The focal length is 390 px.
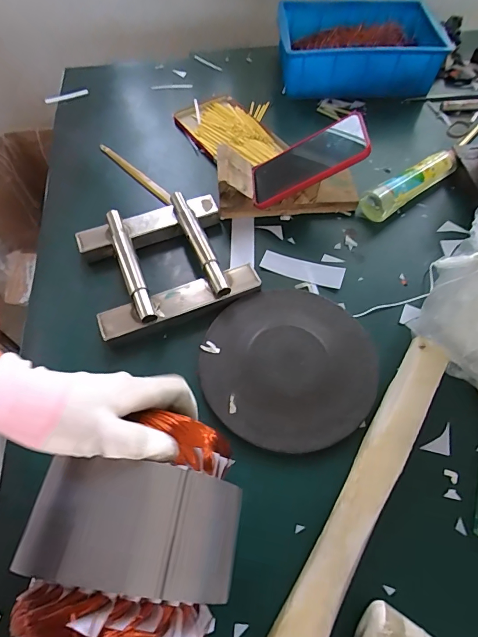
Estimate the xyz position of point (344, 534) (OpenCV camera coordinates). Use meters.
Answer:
(0.091, 0.186, 0.336)

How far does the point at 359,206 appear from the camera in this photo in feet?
1.870

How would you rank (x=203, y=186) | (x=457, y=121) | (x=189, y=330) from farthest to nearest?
1. (x=457, y=121)
2. (x=203, y=186)
3. (x=189, y=330)

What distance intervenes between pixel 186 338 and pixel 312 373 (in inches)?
5.99

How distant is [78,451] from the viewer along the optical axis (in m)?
0.251

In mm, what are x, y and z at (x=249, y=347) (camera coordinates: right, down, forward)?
(13, 34, 455)

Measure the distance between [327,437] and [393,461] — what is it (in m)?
0.064

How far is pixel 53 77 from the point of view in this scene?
1.314 metres

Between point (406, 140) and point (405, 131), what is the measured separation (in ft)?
0.069

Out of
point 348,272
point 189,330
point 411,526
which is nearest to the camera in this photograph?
point 411,526

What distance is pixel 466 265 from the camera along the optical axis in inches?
14.71

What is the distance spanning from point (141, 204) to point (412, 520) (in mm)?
524

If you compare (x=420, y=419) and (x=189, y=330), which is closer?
(x=420, y=419)

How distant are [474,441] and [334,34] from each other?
0.751 m

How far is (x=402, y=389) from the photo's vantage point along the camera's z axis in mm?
409

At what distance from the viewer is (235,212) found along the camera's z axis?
1.855 feet

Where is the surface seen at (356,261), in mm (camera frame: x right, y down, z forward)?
(161, -78, 534)

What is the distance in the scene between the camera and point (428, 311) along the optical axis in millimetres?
455

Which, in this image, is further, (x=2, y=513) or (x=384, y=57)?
(x=384, y=57)

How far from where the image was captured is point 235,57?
786 mm

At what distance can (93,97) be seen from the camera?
0.737 m

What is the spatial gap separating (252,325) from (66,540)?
0.292 meters

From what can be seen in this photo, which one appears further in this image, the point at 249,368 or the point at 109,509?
the point at 249,368
